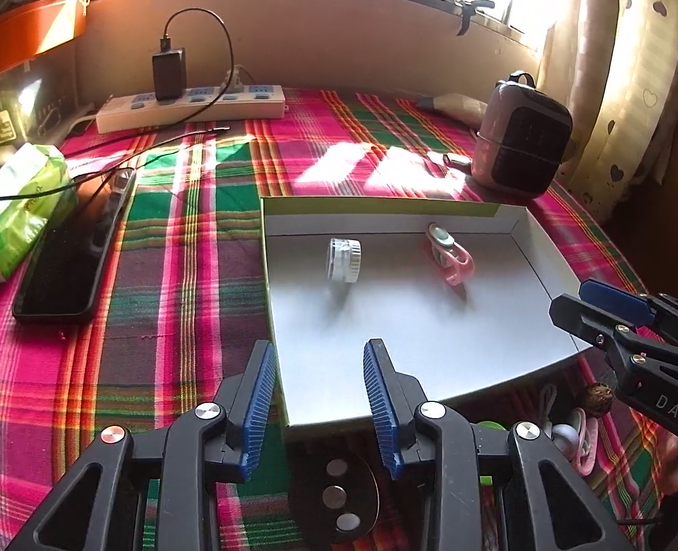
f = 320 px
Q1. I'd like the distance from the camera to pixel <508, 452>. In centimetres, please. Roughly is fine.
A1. 7 cm

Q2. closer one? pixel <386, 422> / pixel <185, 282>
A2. Pixel <386, 422>

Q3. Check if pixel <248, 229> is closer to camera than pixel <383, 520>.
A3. No

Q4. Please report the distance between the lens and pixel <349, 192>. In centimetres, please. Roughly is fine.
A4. 29 cm

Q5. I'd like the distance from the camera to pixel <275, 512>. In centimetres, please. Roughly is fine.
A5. 12 cm

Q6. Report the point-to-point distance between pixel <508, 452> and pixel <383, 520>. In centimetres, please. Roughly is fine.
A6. 10 cm

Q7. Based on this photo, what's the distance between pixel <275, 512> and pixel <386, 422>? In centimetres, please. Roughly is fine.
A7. 9 cm

